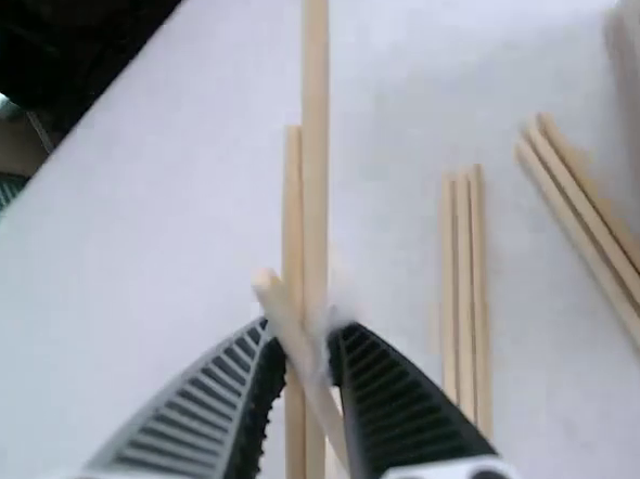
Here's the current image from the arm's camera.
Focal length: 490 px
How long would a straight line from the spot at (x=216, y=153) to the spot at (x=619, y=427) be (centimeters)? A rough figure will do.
25 cm
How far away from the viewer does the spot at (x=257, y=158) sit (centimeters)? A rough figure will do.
30 cm
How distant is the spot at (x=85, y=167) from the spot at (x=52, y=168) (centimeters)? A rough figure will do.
3 cm
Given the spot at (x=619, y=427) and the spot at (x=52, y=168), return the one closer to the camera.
the spot at (x=619, y=427)
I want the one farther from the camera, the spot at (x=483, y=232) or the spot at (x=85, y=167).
the spot at (x=85, y=167)
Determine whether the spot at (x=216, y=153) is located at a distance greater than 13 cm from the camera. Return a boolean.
true
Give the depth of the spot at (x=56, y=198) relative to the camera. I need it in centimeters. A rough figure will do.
35 cm
